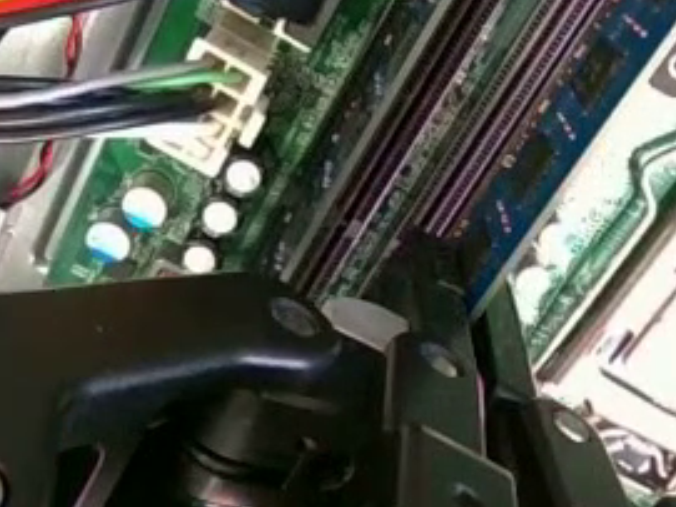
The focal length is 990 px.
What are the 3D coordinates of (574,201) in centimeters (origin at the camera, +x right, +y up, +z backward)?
(4.3, 0.9, -17.9)

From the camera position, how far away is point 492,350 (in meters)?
0.144

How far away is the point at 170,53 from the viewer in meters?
0.171

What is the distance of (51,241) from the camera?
19.2 cm

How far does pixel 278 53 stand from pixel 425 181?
33 mm

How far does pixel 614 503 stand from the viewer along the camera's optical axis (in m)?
0.113

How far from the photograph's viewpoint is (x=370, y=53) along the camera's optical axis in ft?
0.541

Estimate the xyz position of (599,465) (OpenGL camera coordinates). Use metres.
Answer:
(0.033, -0.027, -0.121)

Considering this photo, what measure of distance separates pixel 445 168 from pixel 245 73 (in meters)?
0.041

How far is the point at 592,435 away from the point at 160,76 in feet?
0.251

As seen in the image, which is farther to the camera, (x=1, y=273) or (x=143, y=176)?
(x=1, y=273)

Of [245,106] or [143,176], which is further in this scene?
[143,176]

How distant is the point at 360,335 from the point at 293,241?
0.039 metres

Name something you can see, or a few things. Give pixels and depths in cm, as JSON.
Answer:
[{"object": "blue-green ram", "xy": [612, 68], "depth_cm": 15.3}]

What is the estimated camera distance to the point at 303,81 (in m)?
0.168

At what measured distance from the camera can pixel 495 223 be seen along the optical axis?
0.539 ft

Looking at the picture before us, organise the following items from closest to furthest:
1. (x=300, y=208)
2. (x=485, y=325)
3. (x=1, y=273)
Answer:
(x=485, y=325) < (x=300, y=208) < (x=1, y=273)

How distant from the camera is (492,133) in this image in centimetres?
17.1
